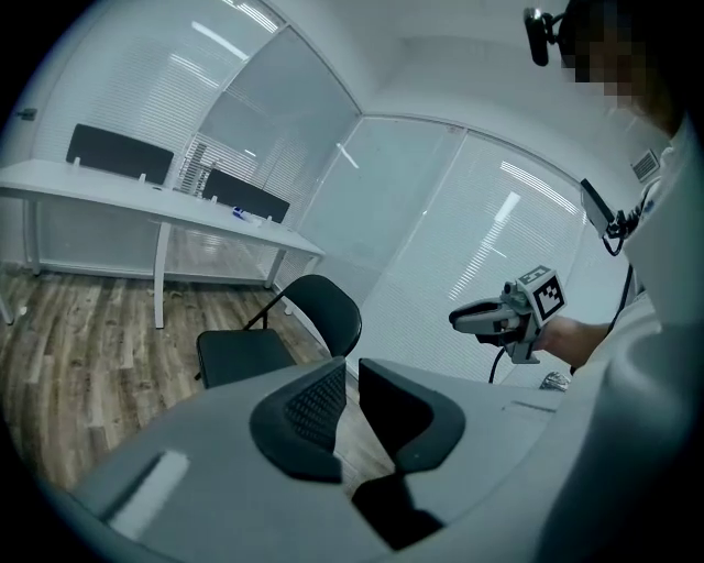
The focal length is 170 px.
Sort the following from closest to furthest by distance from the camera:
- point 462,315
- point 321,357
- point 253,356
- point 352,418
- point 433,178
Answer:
point 462,315 < point 253,356 < point 352,418 < point 433,178 < point 321,357

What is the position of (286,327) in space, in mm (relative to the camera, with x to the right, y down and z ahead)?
(-589, 449, 1465)

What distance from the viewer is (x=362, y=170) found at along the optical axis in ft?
4.60

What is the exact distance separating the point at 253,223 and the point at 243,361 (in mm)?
903

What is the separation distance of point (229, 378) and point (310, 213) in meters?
1.64

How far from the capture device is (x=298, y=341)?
4.535 feet

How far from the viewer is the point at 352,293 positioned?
138.8cm

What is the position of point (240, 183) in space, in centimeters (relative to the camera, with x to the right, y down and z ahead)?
(-87.7, -77.7, 108.0)

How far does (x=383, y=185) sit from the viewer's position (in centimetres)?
129.4

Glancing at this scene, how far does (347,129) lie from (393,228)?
1330 millimetres

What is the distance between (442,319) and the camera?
103.2 cm

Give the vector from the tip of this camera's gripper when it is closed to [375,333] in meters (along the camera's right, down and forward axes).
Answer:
(0.199, 0.378, 1.155)

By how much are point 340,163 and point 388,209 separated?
826 mm

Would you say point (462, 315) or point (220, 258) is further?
point (220, 258)

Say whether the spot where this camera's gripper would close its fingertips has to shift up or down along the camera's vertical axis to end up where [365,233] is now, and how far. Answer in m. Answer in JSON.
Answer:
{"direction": "up", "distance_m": 0.438}

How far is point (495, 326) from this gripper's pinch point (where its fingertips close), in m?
0.26

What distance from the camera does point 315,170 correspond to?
1551mm

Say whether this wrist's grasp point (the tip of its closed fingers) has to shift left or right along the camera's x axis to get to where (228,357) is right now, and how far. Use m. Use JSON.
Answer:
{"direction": "left", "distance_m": 0.469}

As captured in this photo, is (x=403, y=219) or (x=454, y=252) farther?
(x=403, y=219)

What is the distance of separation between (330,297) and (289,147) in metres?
1.45

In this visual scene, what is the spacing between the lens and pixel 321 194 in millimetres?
1640

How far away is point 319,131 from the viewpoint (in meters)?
1.29

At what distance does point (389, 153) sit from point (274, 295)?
190.0 cm

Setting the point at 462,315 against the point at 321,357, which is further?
the point at 321,357

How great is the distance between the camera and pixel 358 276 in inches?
53.95

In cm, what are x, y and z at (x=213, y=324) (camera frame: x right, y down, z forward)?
(-99.8, 33.7, 99.9)

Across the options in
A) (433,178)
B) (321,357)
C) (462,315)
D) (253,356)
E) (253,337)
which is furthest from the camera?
(321,357)
